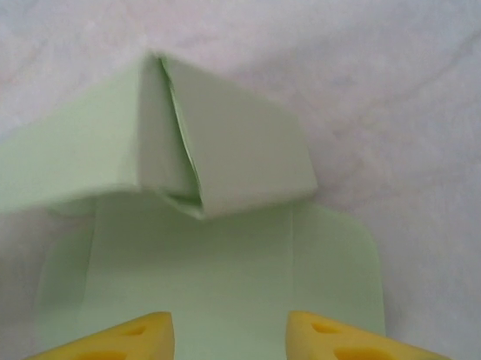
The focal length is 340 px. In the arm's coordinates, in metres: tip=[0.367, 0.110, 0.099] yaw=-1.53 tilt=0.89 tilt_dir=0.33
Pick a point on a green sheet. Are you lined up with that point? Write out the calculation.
Green sheet: at (230, 275)
Spot straight below the gripper: (288, 332)
Gap right in the picture ≈ -0.030 m
Gap up in the picture ≈ 0.030 m
Picture right, in the arm's axes = (cos(yaw), sin(yaw)) = (cos(-1.53), sin(-1.53)) = (0.041, -0.999)
Picture up, in the arm's axes = (-sin(yaw), cos(yaw)) = (0.999, 0.041)
Move = gap right × picture right + gap up × picture up = -0.030 × (0.041, -0.999) + 0.030 × (0.999, 0.041) = (0.029, 0.031) m
Goal = tip + move = (0.367, 0.110) + (0.029, 0.031) = (0.396, 0.141) m
Length of the move = √(0.029² + 0.031²) = 0.042 m
Lined up (within 0.02 m)? 0.042 ≥ 0.02, so no
